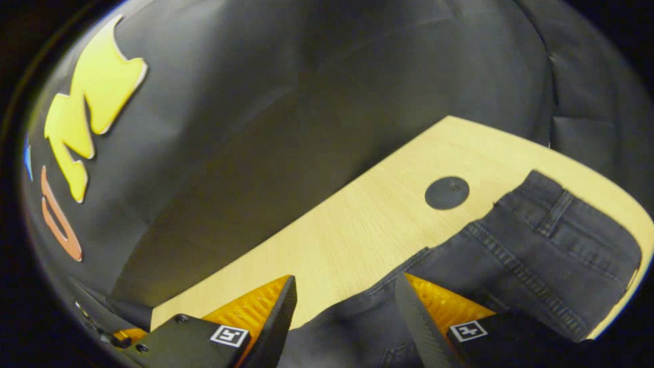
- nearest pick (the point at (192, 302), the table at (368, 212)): The table at (368, 212)
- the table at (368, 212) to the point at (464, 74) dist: 0.330 m
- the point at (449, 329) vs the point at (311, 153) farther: The point at (311, 153)
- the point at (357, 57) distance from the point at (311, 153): 0.172 m
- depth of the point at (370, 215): 0.275 m
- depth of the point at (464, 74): 0.280 m
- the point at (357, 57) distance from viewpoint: 0.246 m
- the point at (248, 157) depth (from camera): 0.281 m
